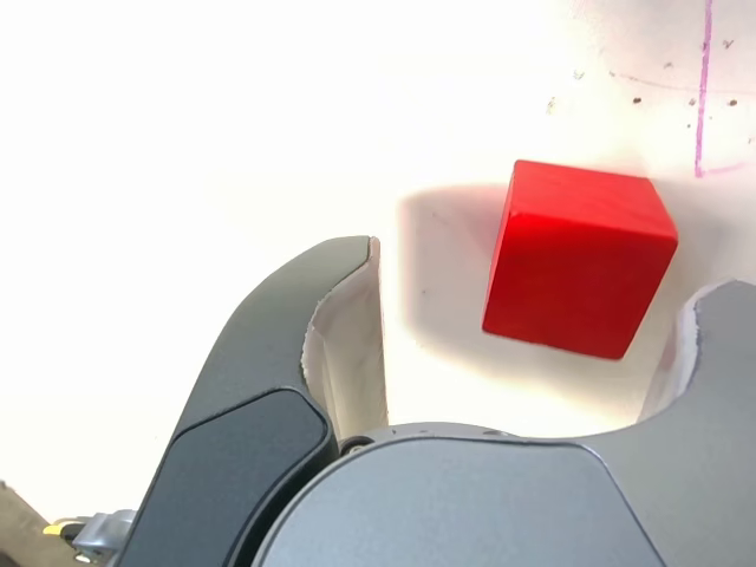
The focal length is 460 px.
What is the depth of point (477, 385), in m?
0.205
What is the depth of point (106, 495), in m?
0.402
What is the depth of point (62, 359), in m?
0.298
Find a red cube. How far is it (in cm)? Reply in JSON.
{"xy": [586, 242], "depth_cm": 10.9}
